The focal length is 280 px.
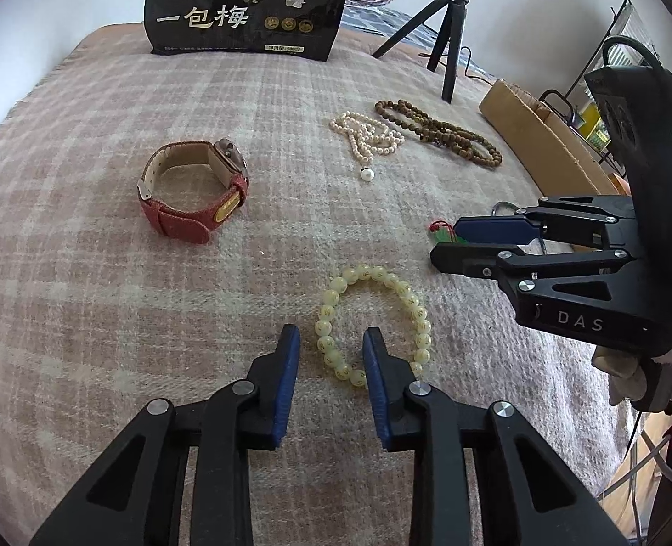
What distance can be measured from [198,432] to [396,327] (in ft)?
0.329

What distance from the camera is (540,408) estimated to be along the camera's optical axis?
133 millimetres

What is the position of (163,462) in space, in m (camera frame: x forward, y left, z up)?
(0.048, 0.042, -0.047)

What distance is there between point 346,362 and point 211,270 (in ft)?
0.244

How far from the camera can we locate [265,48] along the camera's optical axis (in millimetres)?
245

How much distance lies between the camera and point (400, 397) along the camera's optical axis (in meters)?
0.078

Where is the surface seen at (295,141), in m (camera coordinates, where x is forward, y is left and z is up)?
(0.178, 0.027, 0.090)

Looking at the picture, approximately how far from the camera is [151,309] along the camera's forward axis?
10.6 centimetres

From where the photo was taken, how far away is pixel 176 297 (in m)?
0.112

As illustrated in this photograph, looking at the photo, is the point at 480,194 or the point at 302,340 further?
the point at 480,194

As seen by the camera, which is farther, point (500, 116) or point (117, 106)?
point (500, 116)

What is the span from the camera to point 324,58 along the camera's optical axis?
0.271 m

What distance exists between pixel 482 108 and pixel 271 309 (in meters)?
0.391

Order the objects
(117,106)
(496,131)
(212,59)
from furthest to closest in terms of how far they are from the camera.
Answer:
(496,131) → (212,59) → (117,106)

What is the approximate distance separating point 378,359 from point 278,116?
0.606 feet

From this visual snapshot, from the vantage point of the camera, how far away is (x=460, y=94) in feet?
1.121

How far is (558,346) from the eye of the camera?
0.530 feet

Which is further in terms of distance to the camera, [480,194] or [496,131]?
[496,131]

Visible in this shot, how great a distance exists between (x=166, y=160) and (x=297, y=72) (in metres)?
0.184

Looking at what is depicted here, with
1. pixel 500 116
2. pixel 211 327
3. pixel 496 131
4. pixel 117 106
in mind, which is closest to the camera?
pixel 211 327

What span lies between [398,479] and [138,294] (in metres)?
0.145

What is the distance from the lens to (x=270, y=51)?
0.249 meters

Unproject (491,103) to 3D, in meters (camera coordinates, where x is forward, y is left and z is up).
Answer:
(0.290, -0.213, 0.226)
